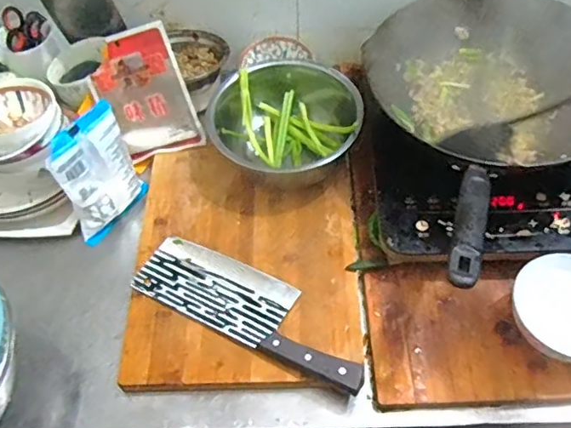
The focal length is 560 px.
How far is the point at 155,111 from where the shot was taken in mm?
804

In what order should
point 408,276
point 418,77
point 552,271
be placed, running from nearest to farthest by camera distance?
point 552,271 → point 408,276 → point 418,77

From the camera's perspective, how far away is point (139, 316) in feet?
2.174

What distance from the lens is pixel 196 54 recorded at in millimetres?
886

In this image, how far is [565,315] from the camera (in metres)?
0.575

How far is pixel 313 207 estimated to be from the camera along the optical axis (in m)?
0.747

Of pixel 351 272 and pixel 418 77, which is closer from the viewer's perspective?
pixel 351 272

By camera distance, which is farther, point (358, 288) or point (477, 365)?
point (358, 288)

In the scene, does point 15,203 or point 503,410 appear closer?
point 503,410

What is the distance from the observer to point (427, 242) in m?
0.658

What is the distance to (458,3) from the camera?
2.576 ft

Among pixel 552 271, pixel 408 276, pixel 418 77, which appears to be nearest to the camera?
pixel 552 271

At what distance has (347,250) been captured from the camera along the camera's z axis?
0.712 metres

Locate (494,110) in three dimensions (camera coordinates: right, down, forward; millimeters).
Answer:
(292, -144, 779)

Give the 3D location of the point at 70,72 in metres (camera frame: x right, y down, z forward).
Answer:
(-0.326, -0.213, 0.863)

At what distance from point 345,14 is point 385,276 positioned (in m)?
0.444

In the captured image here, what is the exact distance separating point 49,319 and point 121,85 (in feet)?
1.069

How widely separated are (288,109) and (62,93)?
335 mm

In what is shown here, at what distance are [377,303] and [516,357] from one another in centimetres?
17.0

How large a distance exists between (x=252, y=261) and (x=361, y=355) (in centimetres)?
18.1

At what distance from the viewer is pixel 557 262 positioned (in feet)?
1.997

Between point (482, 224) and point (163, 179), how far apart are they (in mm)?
446

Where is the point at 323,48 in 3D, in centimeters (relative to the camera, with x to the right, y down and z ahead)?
(6.3, -27.1, 92.6)
